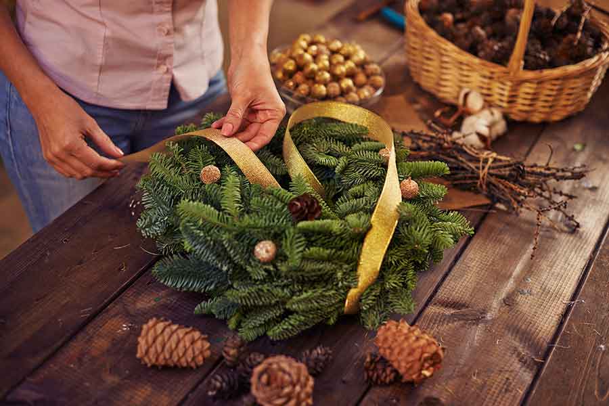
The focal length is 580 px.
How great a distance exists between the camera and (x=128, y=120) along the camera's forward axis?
1.21 m

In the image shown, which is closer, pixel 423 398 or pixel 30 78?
pixel 423 398

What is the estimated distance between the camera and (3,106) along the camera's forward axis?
1155 millimetres

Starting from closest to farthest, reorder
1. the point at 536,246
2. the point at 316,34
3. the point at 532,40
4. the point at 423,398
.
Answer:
the point at 423,398 → the point at 536,246 → the point at 532,40 → the point at 316,34

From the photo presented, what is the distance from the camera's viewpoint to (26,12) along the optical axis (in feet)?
3.62

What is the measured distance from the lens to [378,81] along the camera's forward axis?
1.31 metres

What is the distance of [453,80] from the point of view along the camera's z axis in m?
1.30

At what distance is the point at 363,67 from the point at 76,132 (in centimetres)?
66

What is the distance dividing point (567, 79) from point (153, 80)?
847 millimetres

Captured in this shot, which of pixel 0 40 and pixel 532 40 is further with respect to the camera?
pixel 532 40

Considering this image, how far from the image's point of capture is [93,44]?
110 cm

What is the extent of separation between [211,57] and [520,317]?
850mm

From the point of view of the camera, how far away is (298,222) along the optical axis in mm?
801

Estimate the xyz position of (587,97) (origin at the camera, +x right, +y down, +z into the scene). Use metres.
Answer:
(0.62, -0.23, 1.28)

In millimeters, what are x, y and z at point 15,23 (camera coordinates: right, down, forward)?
(-600, -373, 1203)

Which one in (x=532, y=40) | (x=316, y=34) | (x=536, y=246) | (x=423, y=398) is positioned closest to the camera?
(x=423, y=398)

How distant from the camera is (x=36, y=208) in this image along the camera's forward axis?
48.6 inches

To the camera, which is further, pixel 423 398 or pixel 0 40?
pixel 0 40

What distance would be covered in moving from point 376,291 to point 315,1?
254 cm

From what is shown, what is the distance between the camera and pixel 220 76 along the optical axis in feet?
4.61

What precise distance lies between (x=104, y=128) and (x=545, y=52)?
94 centimetres

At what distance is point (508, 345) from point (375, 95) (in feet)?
2.14

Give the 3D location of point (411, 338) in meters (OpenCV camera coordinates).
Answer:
(0.14, 0.17, 0.75)
